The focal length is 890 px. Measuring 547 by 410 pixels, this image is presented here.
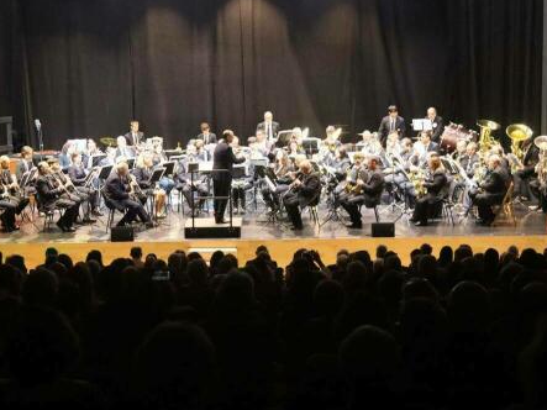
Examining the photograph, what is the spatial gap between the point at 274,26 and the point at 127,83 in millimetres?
3841

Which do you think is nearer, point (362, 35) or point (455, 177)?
point (455, 177)

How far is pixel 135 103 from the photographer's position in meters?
21.9

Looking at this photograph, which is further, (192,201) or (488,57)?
(488,57)

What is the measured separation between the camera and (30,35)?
2123 centimetres

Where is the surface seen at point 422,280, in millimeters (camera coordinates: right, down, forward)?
(1006, 511, 6053)

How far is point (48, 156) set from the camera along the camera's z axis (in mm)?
17554

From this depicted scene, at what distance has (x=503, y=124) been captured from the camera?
20.1m

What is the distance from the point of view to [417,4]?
21.5 m

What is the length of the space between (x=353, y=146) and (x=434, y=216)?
3858mm

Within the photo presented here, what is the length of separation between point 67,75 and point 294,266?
1514 cm

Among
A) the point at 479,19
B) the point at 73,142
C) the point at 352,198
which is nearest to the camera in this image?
the point at 352,198

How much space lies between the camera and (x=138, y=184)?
49.0ft

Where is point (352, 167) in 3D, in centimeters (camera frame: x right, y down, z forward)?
(130, -62, 1478)

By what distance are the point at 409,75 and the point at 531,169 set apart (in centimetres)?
703

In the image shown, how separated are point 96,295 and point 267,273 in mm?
1390

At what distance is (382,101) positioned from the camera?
21789 mm

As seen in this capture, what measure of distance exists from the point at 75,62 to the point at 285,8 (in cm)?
525

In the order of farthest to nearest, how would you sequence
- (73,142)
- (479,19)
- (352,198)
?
(479,19)
(73,142)
(352,198)

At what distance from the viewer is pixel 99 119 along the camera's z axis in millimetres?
21685

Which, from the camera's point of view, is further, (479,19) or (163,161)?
(479,19)

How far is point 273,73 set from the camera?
21960 millimetres

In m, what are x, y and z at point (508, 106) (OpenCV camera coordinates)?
(5.17, -2.16, 19.85)
